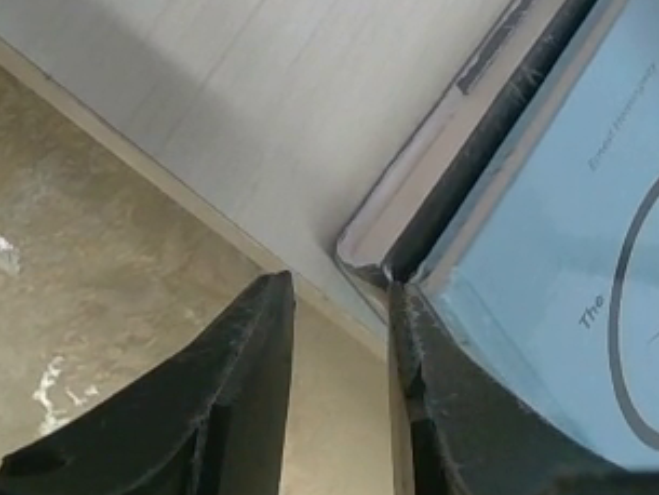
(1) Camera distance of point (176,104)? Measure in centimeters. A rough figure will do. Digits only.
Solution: 18
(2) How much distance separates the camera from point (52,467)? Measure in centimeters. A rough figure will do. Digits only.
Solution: 7
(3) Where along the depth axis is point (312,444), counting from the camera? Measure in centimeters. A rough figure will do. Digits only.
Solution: 30
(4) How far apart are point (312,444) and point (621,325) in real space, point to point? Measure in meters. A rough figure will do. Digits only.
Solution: 0.12
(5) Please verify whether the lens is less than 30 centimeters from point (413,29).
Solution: yes
